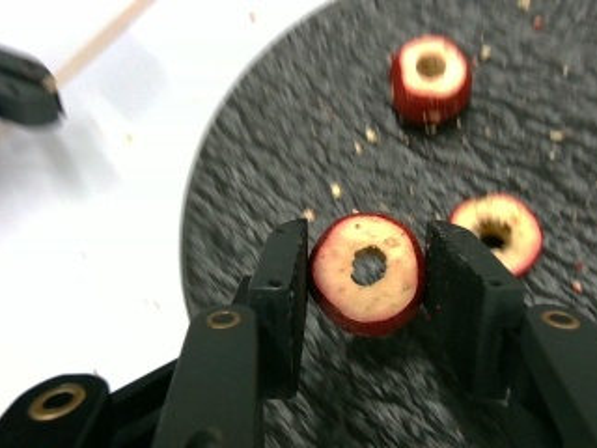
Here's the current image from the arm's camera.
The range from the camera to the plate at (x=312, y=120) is 16.9 centimetres.
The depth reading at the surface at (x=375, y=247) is 8.2 centimetres.
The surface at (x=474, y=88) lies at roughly 15.3 centimetres from the camera.
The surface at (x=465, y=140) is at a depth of 14.9 centimetres.
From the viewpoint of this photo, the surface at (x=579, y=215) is 12.7 centimetres away.
